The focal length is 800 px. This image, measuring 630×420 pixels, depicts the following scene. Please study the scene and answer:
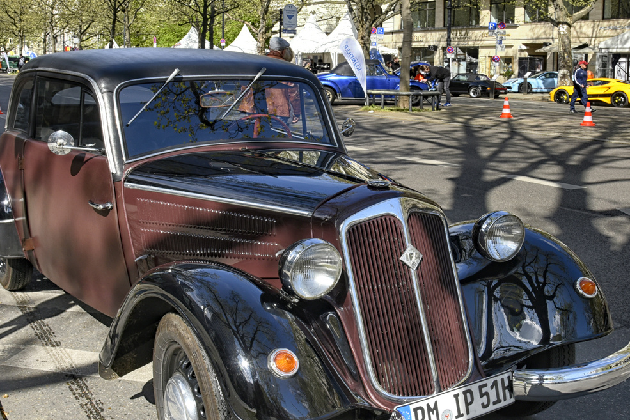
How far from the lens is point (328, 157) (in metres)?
4.23

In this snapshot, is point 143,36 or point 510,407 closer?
point 510,407

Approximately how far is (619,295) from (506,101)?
1856 cm

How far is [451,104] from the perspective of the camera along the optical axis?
31.7 meters

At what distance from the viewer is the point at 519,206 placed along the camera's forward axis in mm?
9179

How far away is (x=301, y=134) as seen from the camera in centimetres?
457

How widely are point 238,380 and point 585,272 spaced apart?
1.93m

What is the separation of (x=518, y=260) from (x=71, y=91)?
2736mm

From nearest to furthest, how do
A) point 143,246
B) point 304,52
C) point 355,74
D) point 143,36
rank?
point 143,246, point 355,74, point 304,52, point 143,36

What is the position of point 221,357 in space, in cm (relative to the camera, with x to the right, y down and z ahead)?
(-34, 54, 288)

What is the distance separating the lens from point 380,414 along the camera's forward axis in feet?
9.94

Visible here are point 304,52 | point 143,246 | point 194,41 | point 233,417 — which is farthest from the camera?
point 194,41

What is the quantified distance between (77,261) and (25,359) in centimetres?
70

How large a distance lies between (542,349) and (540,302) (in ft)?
0.79

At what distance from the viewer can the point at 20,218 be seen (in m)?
5.49

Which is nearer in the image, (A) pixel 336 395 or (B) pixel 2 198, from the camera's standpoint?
(A) pixel 336 395

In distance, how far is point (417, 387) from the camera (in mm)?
3123

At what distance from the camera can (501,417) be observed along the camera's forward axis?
402cm

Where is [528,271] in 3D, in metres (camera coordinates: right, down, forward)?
(1.01, 0.29, 3.78)

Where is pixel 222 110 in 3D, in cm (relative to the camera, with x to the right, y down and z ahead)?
(-51, -55, 441)

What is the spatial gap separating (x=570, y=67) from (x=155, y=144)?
37015 mm

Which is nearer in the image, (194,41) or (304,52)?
(304,52)

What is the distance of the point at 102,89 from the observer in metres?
4.31
